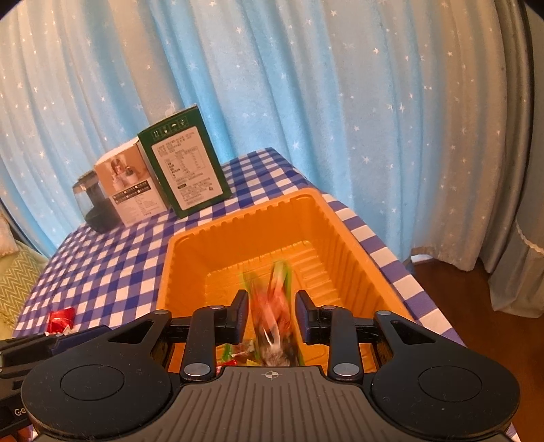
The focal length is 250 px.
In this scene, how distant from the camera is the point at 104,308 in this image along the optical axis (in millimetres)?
357

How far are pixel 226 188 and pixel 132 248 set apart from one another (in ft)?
0.781

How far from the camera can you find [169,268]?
29.0 centimetres

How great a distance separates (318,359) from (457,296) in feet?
3.636

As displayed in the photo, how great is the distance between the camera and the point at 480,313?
82.1cm

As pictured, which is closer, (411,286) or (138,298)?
(411,286)

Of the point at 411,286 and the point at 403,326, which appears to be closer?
the point at 403,326

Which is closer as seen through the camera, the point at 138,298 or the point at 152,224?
the point at 138,298

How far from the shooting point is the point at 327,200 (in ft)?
1.391

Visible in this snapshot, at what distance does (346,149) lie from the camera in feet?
2.554

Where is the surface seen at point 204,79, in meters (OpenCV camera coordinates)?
(-0.207, -0.487, 0.674)

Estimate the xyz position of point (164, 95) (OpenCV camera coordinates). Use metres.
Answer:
(-0.305, -0.402, 0.608)

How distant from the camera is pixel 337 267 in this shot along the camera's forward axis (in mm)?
269

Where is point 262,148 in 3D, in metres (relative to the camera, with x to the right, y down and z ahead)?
(-0.027, -0.269, 0.761)

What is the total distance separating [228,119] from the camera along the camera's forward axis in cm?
70.2

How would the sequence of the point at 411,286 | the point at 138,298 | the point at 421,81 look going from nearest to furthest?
the point at 411,286 → the point at 138,298 → the point at 421,81

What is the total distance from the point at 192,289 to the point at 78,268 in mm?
417

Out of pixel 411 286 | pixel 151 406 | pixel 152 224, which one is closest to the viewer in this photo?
pixel 151 406

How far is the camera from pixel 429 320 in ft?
0.687

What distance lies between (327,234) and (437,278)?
42.92 inches

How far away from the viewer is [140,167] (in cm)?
51.6

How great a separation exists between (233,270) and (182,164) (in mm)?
249

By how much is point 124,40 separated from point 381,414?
86.0 centimetres
